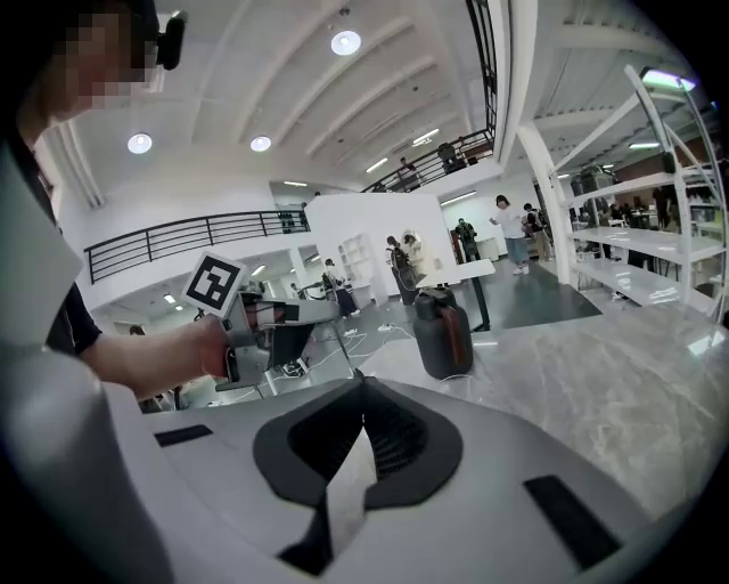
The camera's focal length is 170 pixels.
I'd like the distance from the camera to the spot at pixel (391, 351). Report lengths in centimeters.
~60.7 centimeters
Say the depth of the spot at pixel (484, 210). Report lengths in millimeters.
~4259 millimeters
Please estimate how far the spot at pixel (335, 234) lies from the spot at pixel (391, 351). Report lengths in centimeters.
~464.9 centimeters
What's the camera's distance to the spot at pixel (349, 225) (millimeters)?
~4377 millimeters
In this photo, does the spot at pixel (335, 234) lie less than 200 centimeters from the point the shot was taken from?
No
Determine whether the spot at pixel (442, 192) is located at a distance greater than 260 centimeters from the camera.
Yes
